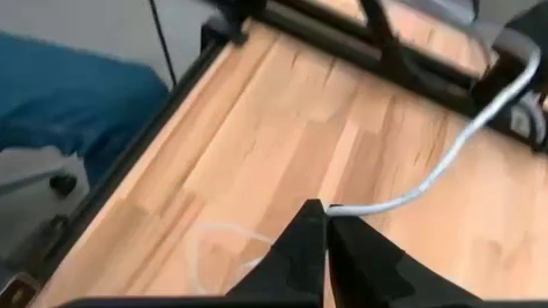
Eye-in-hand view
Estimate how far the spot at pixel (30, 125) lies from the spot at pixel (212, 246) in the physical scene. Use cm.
Just about 33.3 cm.
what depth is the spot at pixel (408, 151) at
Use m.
Around 0.459 m.
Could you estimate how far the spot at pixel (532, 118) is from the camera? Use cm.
Around 47.5 cm.
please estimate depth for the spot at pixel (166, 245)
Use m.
Close to 0.350 m.
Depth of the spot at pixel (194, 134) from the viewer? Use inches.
The depth is 16.4 in.
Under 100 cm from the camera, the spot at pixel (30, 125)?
Yes.
